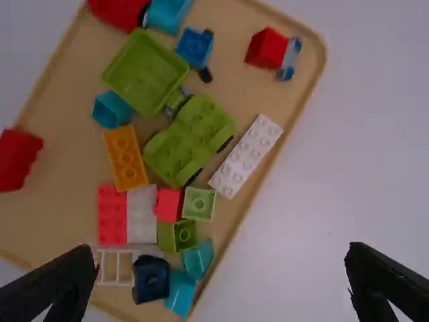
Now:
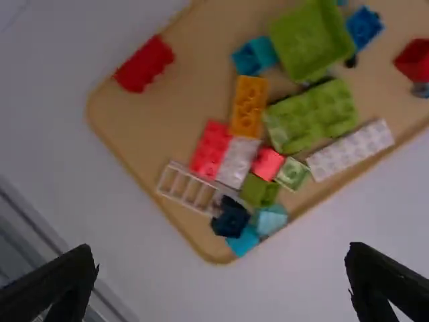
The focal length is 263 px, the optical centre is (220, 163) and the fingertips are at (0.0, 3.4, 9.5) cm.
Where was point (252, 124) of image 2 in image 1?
[135, 172]
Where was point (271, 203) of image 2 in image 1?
[193, 242]
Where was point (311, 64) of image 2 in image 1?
[164, 93]
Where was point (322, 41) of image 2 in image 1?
[167, 69]
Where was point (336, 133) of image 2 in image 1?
[220, 145]
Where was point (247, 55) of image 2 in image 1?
[103, 111]
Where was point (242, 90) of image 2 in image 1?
[111, 144]
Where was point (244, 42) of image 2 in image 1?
[94, 101]
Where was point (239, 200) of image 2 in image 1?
[157, 254]
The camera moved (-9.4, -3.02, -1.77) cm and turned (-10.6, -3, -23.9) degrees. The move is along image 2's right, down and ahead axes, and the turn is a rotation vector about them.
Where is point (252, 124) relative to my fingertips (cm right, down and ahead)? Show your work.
In image 1: (135, 172)
Lens distortion: small
With the camera's turn undone = (135, 172) rotated by (10.6, 3, 23.9) degrees = (162, 92)
Parallax in x = 162 - 252 = -90 px
Pixels from centre = 162 - 220 = -58 px
Depth = (focal length * move right - pixels from centre * move ahead) / parallax = (263 * (-9.4) - (-58) * (-1.77)) / (-90) = (-2472.2 - 102.66) / (-90) = -2574.86 / (-90) = 28.6 cm
Right of the camera = (x - centre x) * depth / focal length = (252 - 220) * 28.6 / 263 = 3.5 cm
Down from the camera = (y - centre y) * depth / focal length = (124 - 163) * 28.6 / 263 = -4.2 cm
From the fingertips = (right, down, depth) - fingertips = (3.5, -4.2, 28.6) - (0.0, 3.4, 9.5) = (3.5, -7.6, 19.1) cm
Between the fingers? no
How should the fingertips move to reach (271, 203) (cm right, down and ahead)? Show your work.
In image 1: (193, 242)
Lens distortion: small
With the camera's turn undone = (193, 242) rotated by (10.6, 3, 23.9) degrees = (188, 178)
Parallax in x = 188 - 271 = -83 px
Pixels from centre = 188 - 220 = -32 px
Depth = (focal length * move right - pixels from centre * move ahead) / parallax = (263 * (-9.4) - (-32) * (-1.77)) / (-83) = (-2472.2 - 56.64) / (-83) = -2528.84 / (-83) = 30.5 cm
Right of the camera = (x - centre x) * depth / focal length = (271 - 220) * 30.5 / 263 = 5.9 cm
Down from the camera = (y - centre y) * depth / focal length = (203 - 163) * 30.5 / 263 = 4.6 cm
From the fingertips = (right, down, depth) - fingertips = (5.9, 4.6, 30.5) - (0.0, 3.4, 9.5) = (5.9, 1.2, 21.0) cm
Between the fingers? no
